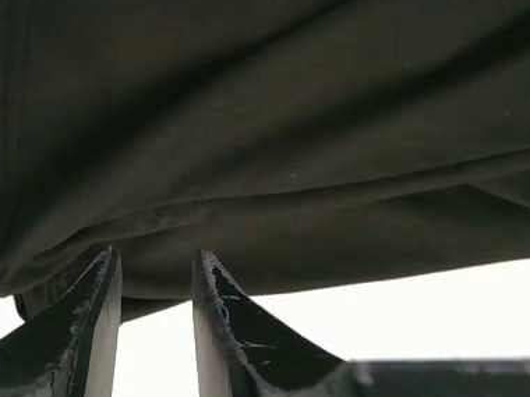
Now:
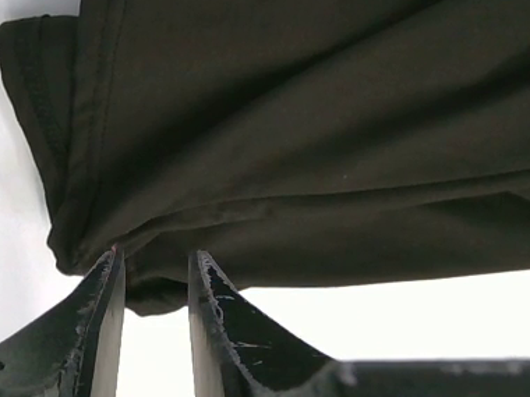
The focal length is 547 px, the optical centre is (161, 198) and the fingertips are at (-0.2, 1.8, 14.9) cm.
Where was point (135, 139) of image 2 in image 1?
[57, 141]
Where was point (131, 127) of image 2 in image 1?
[52, 126]
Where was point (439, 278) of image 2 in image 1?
[397, 278]
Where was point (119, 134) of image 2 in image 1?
[38, 135]
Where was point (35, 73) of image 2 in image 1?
out of view
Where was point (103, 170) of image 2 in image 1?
[23, 176]
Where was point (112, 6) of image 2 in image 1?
out of view
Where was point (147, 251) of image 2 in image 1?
[77, 264]
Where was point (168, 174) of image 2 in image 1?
[96, 179]
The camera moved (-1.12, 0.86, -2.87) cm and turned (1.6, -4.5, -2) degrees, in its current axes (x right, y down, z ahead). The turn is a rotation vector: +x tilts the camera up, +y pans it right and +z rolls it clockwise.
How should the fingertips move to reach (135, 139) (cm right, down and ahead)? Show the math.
Same point in image 1: (57, 141)
Lens distortion: small
Without the rotation = (57, 141) rotated by (-1.6, 4.5, 2) degrees = (103, 154)
Disparity in x = 103 - 135 = -32 px
Pixels from centre = 103 - 161 = -58 px
Depth = (focal length * move right - pixels from centre * move ahead) / disparity = (547 * (-1.12) - (-58) * (-2.87)) / (-32) = (-612.64 - 166.46) / (-32) = -779.1 / (-32) = 24.3 cm
Right of the camera = (x - centre x) * depth / focal length = (135 - 161) * 24.3 / 547 = -1.2 cm
Down from the camera = (y - centre y) * depth / focal length = (139 - 198) * 24.3 / 547 = -2.6 cm
From the fingertips = (right, down, depth) - fingertips = (-1.2, -2.6, 24.3) - (-0.2, 1.8, 14.9) = (-1.0, -4.4, 9.4) cm
Would the fingertips close on that exact spot? no
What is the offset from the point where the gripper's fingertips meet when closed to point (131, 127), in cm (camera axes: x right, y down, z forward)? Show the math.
Same point in image 1: (52, 126)
Lens distortion: small
Without the rotation = (52, 126) rotated by (-1.6, 4.5, 2) degrees = (99, 139)
Disparity in x = 99 - 131 = -32 px
Pixels from centre = 99 - 161 = -62 px
Depth = (focal length * move right - pixels from centre * move ahead) / disparity = (547 * (-1.12) - (-62) * (-2.87)) / (-32) = (-612.64 - 177.94) / (-32) = -790.58 / (-32) = 24.7 cm
Right of the camera = (x - centre x) * depth / focal length = (131 - 161) * 24.7 / 547 = -1.4 cm
Down from the camera = (y - centre y) * depth / focal length = (127 - 198) * 24.7 / 547 = -3.2 cm
From the fingertips = (right, down, depth) - fingertips = (-1.4, -3.2, 24.7) - (-0.2, 1.8, 14.9) = (-1.2, -5.0, 9.8) cm
Would the fingertips close on that exact spot? no
